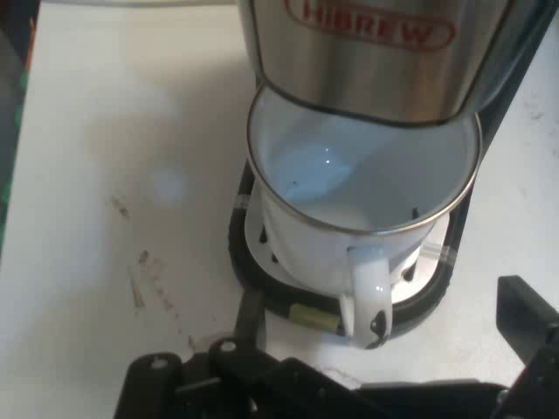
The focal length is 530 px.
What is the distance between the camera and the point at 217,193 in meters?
0.296

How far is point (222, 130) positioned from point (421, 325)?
0.519 feet

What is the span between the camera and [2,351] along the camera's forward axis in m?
0.254

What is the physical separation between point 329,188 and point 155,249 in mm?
97

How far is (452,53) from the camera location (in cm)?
11.3

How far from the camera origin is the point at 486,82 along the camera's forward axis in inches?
4.89

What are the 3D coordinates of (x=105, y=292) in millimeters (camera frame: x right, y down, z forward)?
(-88, 42, 268)

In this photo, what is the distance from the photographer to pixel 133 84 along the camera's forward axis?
335 millimetres

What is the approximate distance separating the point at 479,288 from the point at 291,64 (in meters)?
0.188

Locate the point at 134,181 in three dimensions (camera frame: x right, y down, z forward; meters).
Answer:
(-0.083, -0.016, 0.300)

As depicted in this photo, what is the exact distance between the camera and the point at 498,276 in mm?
274

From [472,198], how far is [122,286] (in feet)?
0.641

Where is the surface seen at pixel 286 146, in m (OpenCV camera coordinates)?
(0.003, -0.028, 0.233)

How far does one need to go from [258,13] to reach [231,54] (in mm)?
233

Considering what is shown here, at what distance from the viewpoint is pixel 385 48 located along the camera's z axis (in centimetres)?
11.5

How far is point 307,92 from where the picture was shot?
0.450 feet

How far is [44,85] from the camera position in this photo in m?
0.334

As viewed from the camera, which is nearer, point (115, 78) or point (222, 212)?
point (222, 212)

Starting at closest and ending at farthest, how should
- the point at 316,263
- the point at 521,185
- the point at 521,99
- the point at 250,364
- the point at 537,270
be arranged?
the point at 250,364
the point at 316,263
the point at 537,270
the point at 521,185
the point at 521,99

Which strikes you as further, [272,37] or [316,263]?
[316,263]

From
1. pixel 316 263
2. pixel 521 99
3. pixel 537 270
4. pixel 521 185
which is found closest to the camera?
pixel 316 263

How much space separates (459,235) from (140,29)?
0.246m

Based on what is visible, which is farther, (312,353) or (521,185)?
(521,185)
